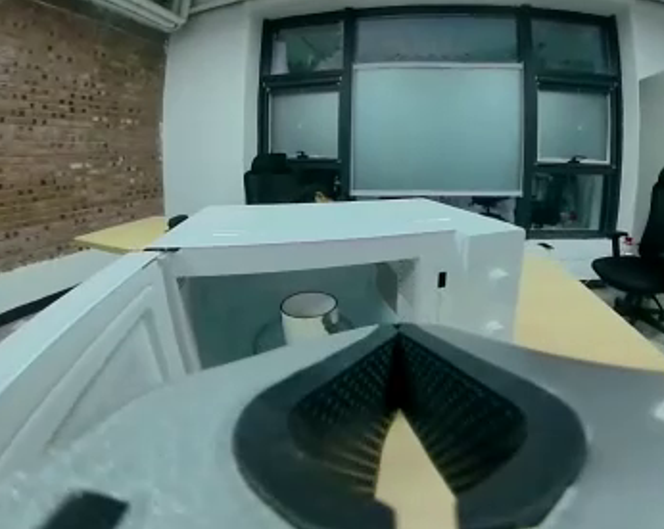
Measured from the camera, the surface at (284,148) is 109.9in away.
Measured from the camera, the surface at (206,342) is 15.5in away.
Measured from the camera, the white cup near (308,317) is 13.3in away.
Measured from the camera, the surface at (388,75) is 87.9in away.
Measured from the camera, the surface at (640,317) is 48.8in away.
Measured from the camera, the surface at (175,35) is 95.3in away.
